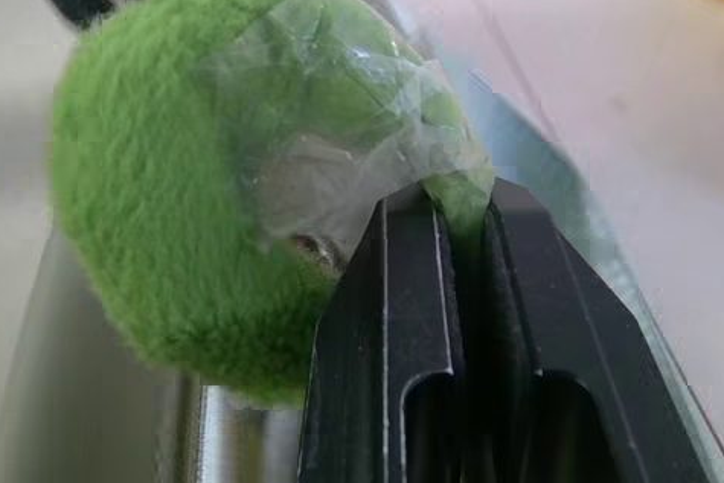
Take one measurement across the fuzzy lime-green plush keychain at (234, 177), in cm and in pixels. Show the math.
Physical span ≈ 5.8 cm
Edge pixels: (103, 305), (391, 26)
Span in pixels = √((391 - 103)² + (305 - 26)²) = 401 px
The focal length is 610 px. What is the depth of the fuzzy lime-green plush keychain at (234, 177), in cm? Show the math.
Distance = focal length · physical span / span in pixels = 610 · 5.8 / 401 = 8.8 cm
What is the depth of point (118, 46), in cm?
8.1
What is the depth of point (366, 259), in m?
0.074
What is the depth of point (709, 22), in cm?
39.9
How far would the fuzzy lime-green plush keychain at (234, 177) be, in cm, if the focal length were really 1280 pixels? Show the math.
Distance = focal length · physical span / span in pixels = 1280 · 5.8 / 401 = 18.5 cm
